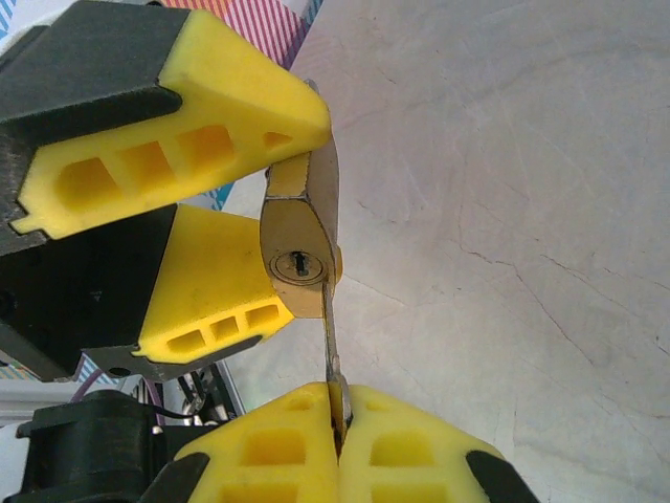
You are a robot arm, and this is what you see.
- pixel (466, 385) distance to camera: 21.8 centimeters
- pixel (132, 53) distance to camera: 7.7 centimeters
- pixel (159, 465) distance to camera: 31.0 centimeters
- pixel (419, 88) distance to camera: 30.3 centimeters
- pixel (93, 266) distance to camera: 12.9 centimeters
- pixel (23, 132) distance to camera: 6.6 centimeters
